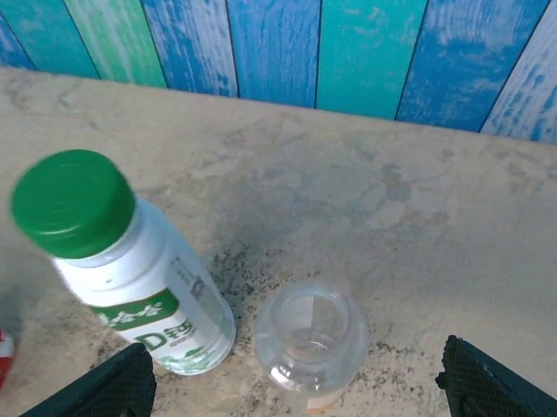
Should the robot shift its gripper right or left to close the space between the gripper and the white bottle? left
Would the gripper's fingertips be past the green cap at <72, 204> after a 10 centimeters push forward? yes
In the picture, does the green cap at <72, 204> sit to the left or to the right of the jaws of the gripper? left
